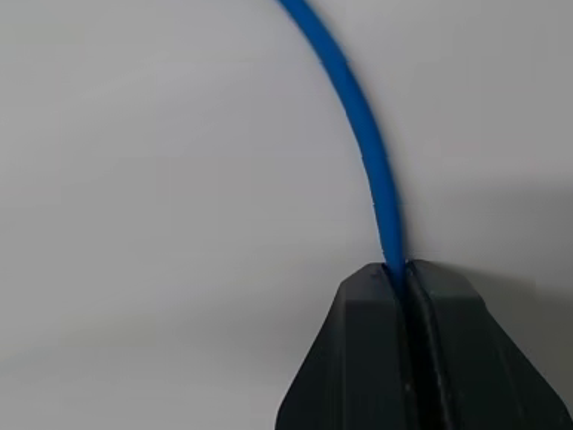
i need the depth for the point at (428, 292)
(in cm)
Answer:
7.9 cm
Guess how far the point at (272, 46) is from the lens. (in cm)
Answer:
10.3 cm
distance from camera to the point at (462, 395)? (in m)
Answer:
0.064 m
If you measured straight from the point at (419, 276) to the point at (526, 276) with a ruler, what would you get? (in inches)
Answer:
0.9 in
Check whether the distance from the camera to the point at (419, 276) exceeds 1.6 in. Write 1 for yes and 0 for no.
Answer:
1
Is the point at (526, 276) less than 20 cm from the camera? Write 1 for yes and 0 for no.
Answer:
1
